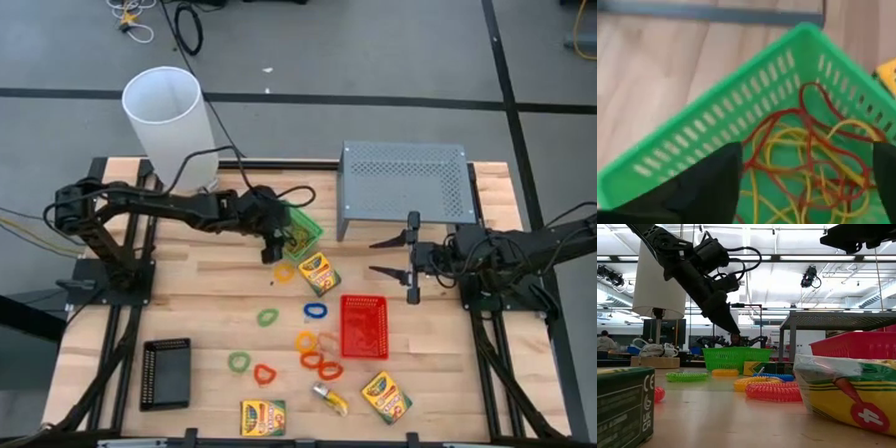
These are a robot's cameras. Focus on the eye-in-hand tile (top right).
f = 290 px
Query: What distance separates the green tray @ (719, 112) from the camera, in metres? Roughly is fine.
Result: 0.18 m
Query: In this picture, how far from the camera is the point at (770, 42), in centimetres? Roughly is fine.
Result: 24 cm
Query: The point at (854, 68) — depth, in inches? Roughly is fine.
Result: 6 in
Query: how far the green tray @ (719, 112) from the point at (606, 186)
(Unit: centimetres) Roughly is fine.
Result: 7 cm
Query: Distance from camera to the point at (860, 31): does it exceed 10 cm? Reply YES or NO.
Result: YES
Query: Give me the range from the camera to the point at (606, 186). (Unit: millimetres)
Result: 164 mm
